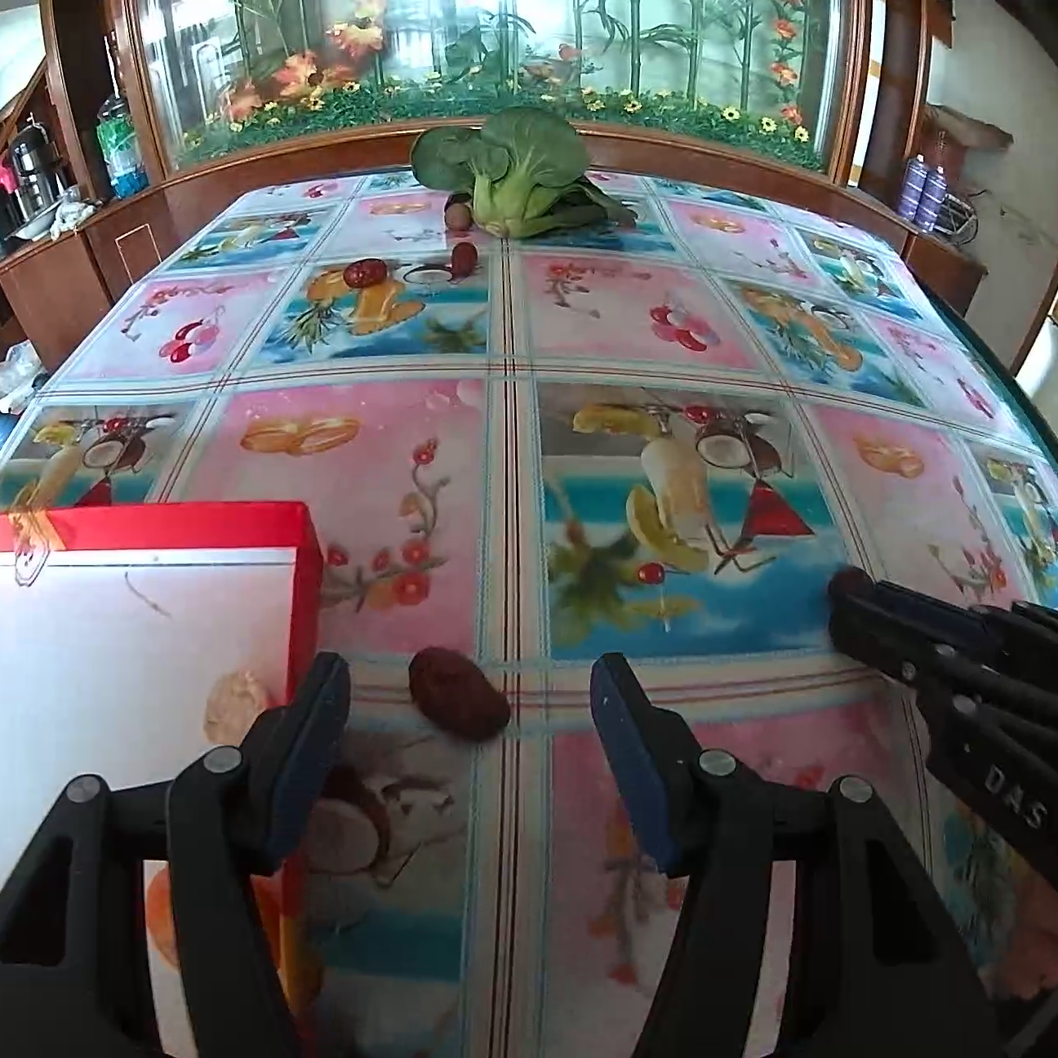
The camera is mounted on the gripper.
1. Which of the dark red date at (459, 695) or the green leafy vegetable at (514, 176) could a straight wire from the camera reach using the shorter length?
The dark red date
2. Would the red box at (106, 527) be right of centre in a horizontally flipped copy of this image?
Yes
